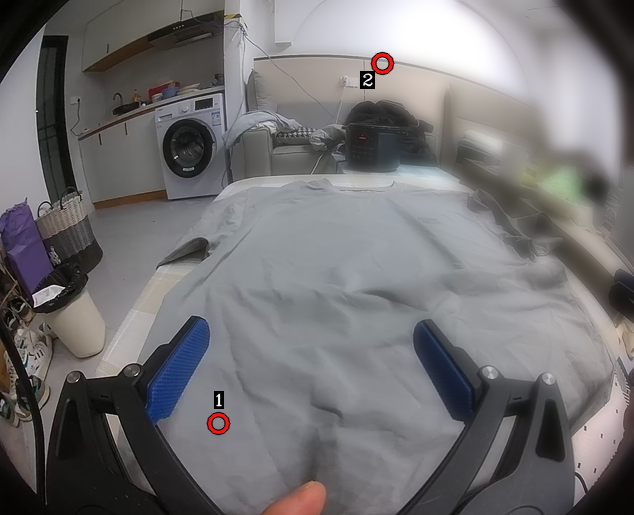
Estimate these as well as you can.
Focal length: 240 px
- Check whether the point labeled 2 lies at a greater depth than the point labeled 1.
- Yes.
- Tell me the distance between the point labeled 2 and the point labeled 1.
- Straight line: 3031 mm.
